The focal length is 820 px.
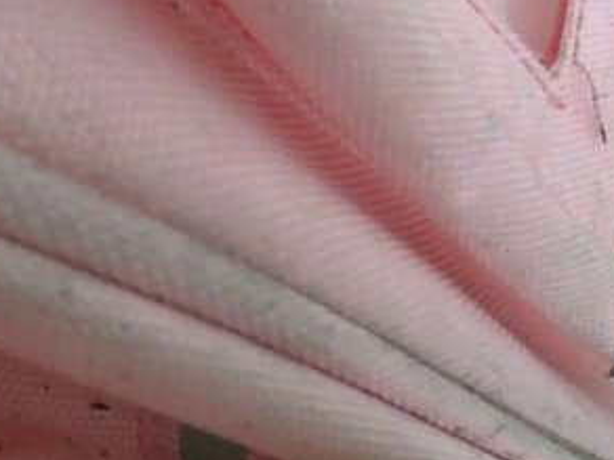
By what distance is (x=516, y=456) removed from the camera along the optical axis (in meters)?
0.09

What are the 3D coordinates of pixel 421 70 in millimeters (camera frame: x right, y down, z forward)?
(11, -15, 78)

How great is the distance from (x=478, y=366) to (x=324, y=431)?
2.0 cm

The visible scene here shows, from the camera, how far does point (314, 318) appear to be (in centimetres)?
7.2

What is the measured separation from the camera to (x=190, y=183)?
6.5 cm

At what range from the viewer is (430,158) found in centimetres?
8.1

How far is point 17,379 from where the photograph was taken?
2.58 inches

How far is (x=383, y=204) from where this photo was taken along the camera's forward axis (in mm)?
82

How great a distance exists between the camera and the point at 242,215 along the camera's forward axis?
0.07 meters

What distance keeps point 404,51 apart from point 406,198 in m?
0.01

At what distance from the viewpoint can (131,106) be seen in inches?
2.48

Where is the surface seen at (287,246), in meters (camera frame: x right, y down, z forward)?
(-0.002, 0.002, 0.070)

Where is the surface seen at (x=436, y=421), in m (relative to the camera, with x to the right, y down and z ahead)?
(0.013, 0.019, 0.082)

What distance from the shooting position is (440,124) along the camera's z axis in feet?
0.26
